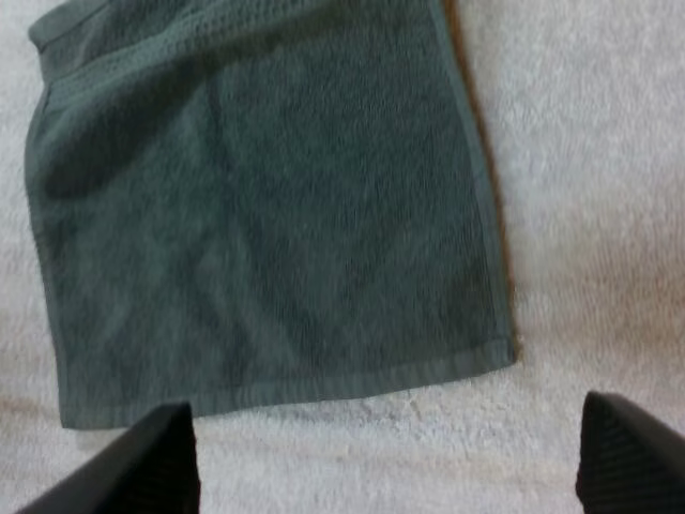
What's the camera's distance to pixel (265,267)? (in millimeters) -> Maybe 381 millimeters.
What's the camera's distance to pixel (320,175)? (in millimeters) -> Maybe 368 millimeters.
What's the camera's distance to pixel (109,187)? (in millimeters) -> Maybe 431 millimeters.
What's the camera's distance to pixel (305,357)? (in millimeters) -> Maybe 374 millimeters.
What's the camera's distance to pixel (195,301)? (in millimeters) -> Maybe 402 millimeters.
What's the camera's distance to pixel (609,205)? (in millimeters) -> Maybe 318 millimeters.
